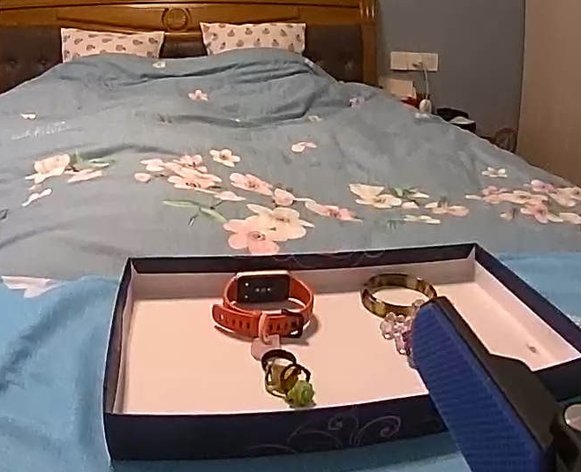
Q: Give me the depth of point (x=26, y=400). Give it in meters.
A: 0.274
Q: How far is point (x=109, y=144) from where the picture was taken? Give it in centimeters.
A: 98.2
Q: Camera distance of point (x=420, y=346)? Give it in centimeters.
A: 11.8
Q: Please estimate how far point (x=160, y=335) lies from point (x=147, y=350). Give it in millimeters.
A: 19
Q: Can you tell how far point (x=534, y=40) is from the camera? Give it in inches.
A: 95.9
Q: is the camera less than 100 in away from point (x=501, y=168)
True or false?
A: True
